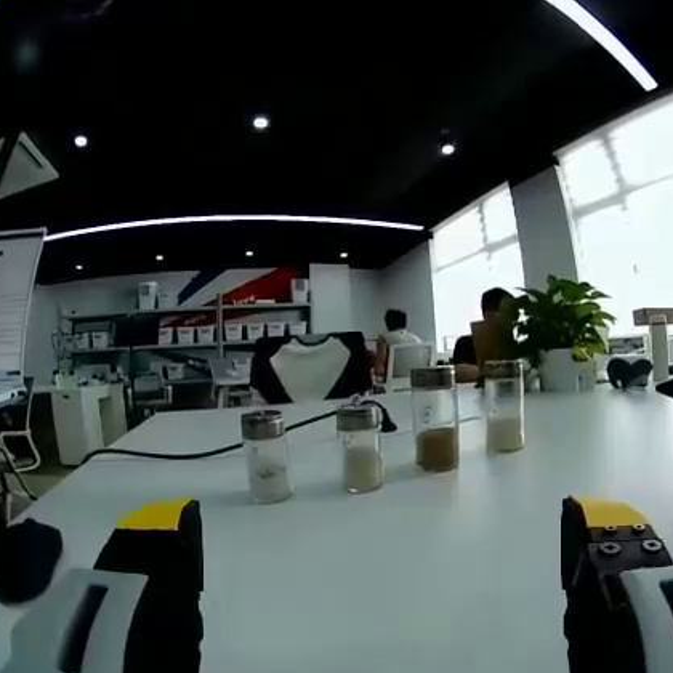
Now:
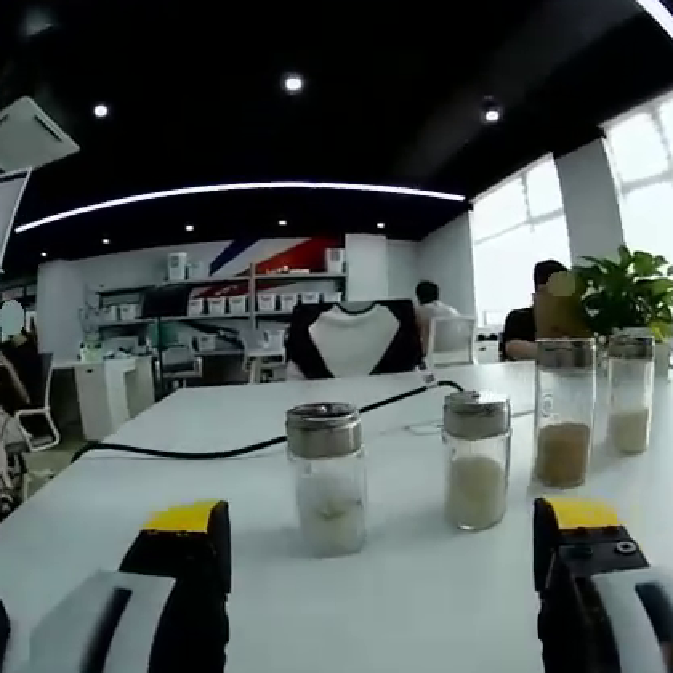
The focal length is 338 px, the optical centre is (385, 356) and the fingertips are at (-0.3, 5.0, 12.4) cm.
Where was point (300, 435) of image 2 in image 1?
[252, 426]
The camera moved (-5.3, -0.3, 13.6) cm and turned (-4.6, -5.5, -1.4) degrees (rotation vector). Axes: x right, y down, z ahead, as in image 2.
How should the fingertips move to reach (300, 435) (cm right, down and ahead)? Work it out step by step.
Match in image 1: (252, 426)
Lens distortion: too large to triangulate
Estimated depth ≈ 17.4 cm
Right of the camera ≈ -4.5 cm
Down from the camera ≈ 4.2 cm
Offset = (right, down, depth) - fingertips = (-4.5, 4.2, 17.4) - (-0.3, 5.0, 12.4) = (-4.2, -0.8, 5.0) cm
Would closing now pinch that exact spot? no
